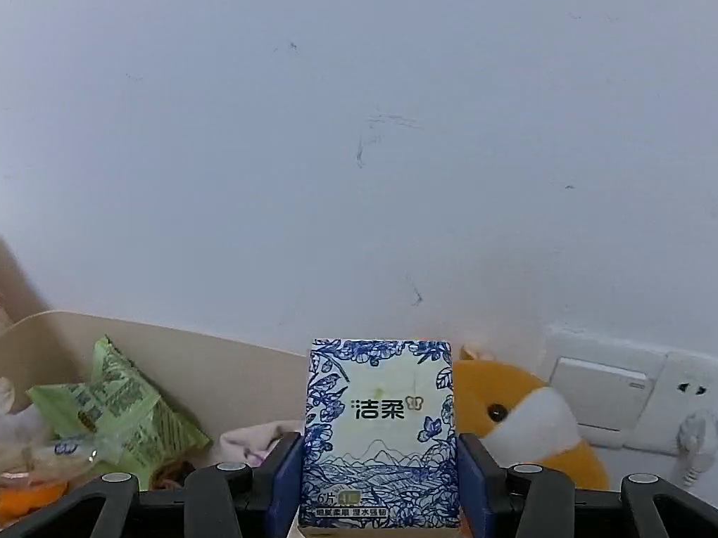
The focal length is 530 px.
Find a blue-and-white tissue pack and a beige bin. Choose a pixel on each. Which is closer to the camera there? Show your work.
Blue-and-white tissue pack: pixel (379, 435), depth ≈ 12.5 cm
Beige bin: pixel (234, 385), depth ≈ 37.2 cm
Comparison: 12.5 < 37.2
Closer to the camera: blue-and-white tissue pack
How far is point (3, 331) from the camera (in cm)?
34.3
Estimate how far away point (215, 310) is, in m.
0.35
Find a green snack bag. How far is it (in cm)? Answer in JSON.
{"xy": [121, 404], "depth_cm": 32.1}
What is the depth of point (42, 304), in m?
0.38
